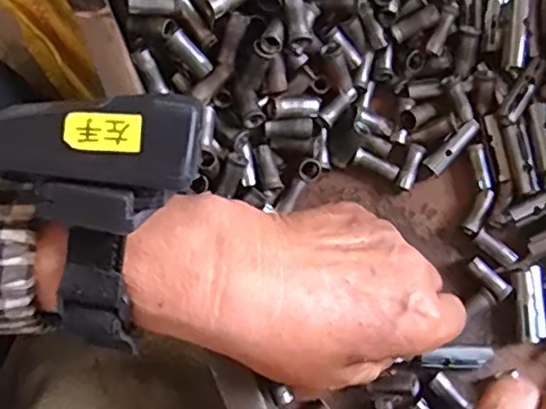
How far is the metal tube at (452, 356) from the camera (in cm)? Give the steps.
Edge pixels: (418, 358), (494, 358)
Actual size ≈ 3.9 cm
Size in the image = 494 - 418 = 76 px
Focal length ≈ 640 px
Depth = focal length * actual size / size in the image = 640 * 3.9 / 76 = 32.8 cm
